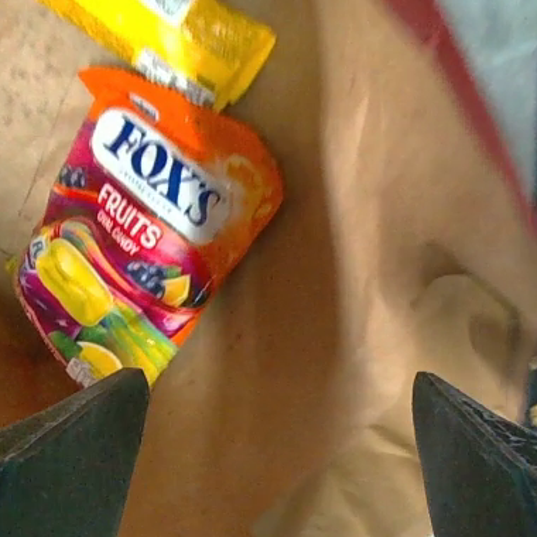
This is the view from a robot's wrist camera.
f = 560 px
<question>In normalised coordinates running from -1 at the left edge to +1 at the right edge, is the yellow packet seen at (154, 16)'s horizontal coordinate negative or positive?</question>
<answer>Negative</answer>
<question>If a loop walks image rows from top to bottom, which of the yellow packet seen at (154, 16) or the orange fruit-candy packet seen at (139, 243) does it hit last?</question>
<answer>The orange fruit-candy packet</answer>
